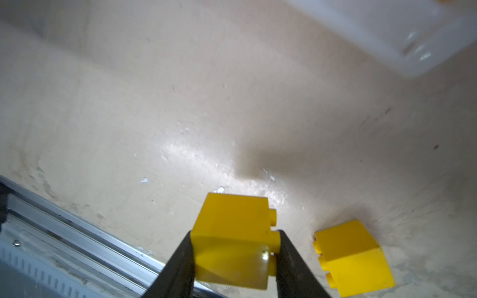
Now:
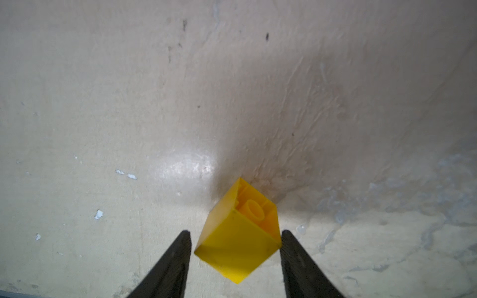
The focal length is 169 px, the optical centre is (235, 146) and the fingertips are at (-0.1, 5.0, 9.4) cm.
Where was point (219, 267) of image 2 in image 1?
[338, 278]
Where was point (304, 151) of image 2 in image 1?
[413, 225]
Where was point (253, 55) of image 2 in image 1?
[420, 152]
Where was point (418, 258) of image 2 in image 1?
out of view
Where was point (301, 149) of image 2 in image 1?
[412, 222]
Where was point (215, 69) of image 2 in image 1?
[389, 145]
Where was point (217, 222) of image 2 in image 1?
[363, 250]
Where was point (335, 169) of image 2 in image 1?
[425, 246]
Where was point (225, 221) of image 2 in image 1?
[368, 252]
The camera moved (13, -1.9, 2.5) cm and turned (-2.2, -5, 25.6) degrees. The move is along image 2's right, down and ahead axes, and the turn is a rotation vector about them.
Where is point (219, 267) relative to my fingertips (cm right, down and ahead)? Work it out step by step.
Same point in image 1: (338, 278)
Lens distortion: small
With the camera's turn undone = (338, 278) rotated by (2.2, 5, -25.6) degrees = (405, 214)
Parallax in x = 405 - 219 = 186 px
Pixels from centre = 405 - 235 = 170 px
Depth = (focal length * move right - pixels from centre * move ahead) / parallax = (169 * 13 - 170 * 2.5) / 186 = (2197 - 425) / 186 = 1772 / 186 = 9.5 cm
Right of the camera ≈ -0.9 cm
Down from the camera ≈ 6.4 cm
Offset = (right, down, depth) - fingertips = (-0.9, 6.4, 9.5) - (-0.1, 5.0, 9.4) = (-0.8, 1.4, 0.1) cm
Would closing now pinch that exact spot? maybe
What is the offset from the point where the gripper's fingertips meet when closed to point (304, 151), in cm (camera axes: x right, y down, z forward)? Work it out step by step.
Same point in image 1: (413, 225)
Lens distortion: small
With the camera's turn undone = (413, 225) rotated by (2.2, 5, -25.6) degrees = (463, 130)
Parallax in x = 463 - 304 = 159 px
Pixels from centre = 463 - 235 = 228 px
Depth = (focal length * move right - pixels from centre * move ahead) / parallax = (169 * 13 - 228 * 2.5) / 159 = (2197 - 570) / 159 = 1627 / 159 = 10.2 cm
Right of the camera = (x - centre x) * depth / focal length = (304 - 235) * 10.2 / 169 = 4.2 cm
Down from the camera = (y - centre y) * depth / focal length = (151 - 146) * 10.2 / 169 = 0.3 cm
Offset = (right, down, depth) - fingertips = (4.2, 0.3, 10.2) - (-0.1, 5.0, 9.4) = (4.3, -4.7, 0.8) cm
Would closing now pinch that exact spot? no
